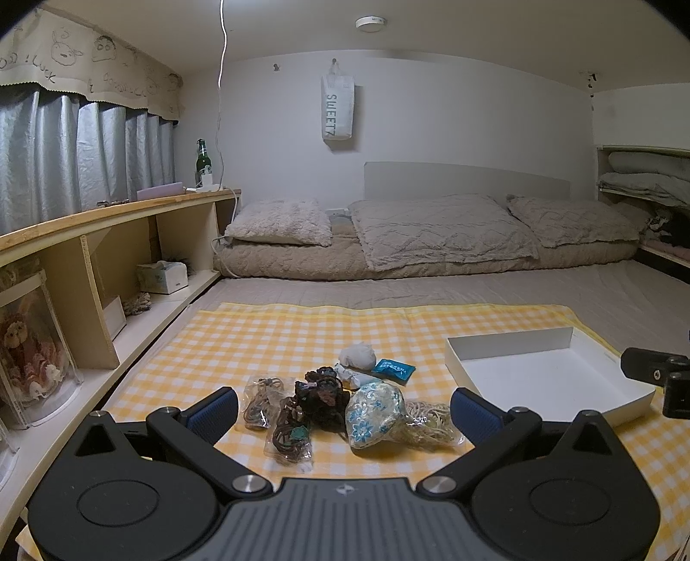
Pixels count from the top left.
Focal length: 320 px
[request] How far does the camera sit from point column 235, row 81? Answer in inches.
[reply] Approx. 44.7 inches
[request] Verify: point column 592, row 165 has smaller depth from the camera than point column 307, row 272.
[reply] No
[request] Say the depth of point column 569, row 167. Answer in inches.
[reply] Approx. 52.4 inches
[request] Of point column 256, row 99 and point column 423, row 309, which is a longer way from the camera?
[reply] Point column 256, row 99
